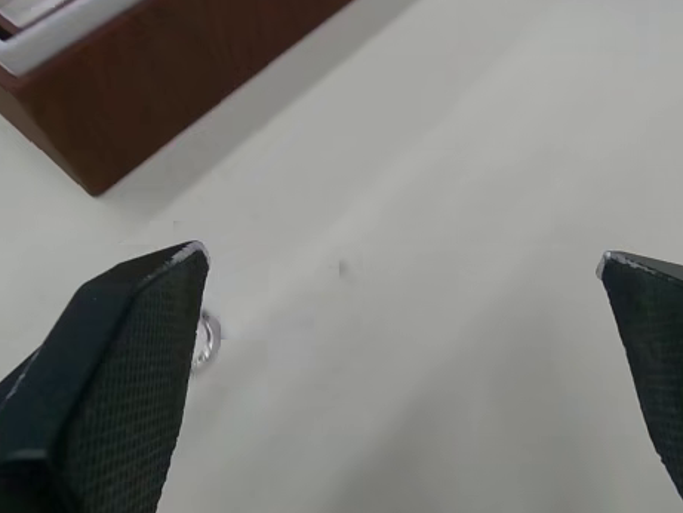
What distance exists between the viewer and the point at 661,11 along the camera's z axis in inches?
8.59

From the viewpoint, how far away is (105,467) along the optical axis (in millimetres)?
64

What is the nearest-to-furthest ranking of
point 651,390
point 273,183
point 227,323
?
point 651,390, point 227,323, point 273,183

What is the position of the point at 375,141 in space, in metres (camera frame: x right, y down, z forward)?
(0.012, -0.040, 0.200)

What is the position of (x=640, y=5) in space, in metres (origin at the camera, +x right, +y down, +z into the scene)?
(0.121, -0.101, 0.221)

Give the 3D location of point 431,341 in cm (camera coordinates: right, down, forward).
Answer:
(2.4, 2.3, 15.6)

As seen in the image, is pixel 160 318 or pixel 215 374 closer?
pixel 160 318

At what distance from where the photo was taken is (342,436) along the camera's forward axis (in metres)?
0.147

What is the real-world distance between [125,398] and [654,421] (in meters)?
0.075

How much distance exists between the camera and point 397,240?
0.177 metres

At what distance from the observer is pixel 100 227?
7.61 inches

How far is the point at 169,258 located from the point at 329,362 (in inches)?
3.12

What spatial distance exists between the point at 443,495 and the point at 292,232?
3.50 inches

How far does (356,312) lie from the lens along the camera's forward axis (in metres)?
0.166

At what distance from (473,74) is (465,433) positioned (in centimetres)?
13.4

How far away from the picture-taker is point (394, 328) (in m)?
0.161

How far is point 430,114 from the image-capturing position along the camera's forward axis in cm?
20.3

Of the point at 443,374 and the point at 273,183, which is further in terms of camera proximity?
the point at 273,183

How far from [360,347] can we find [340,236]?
1.49 inches

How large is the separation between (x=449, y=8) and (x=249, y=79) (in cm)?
8.9

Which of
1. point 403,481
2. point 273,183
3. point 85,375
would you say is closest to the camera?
point 85,375

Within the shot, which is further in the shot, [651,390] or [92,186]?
[92,186]

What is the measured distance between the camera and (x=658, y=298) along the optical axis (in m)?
0.084
